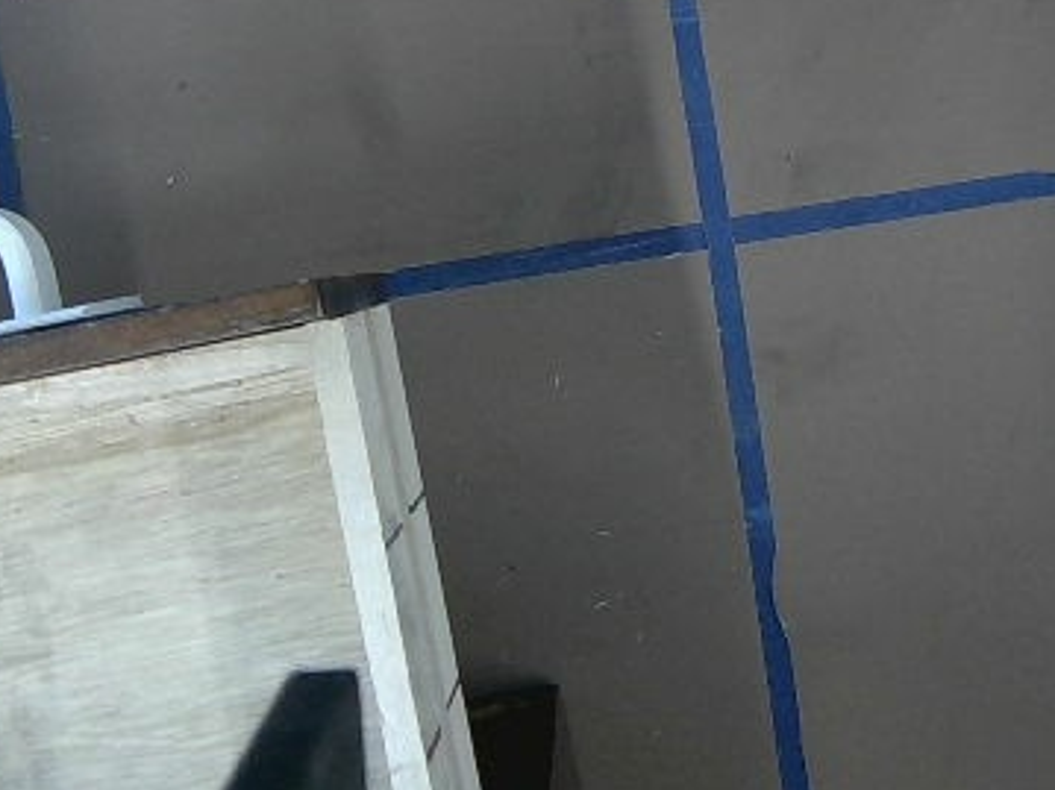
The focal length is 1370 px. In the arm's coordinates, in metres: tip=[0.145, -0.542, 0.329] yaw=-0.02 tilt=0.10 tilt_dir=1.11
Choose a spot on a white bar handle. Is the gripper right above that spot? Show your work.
White bar handle: pixel (24, 256)
Going straight down, the gripper lands at: (670, 346)
Error right in the image ≈ -0.164 m
Error up in the image ≈ 0.045 m
Image right, in the arm's axes = (cos(yaw), sin(yaw)) = (cos(-0.02), sin(-0.02)) = (1.000, -0.020)
Image up, in the arm's axes = (-sin(yaw), cos(yaw)) = (0.020, 1.000)
Move = error right × image right + error up × image up = -0.164 × (1.000, -0.020) + 0.045 × (0.020, 1.000) = (-0.163, 0.048) m
Goal = tip + move = (0.145, -0.542) + (-0.163, 0.048) = (-0.018, -0.494) m
Distance to move = √((-0.163)² + 0.048²) = 0.170 m
Lined up (within 0.02 m)? 0.170 ≥ 0.02, so no
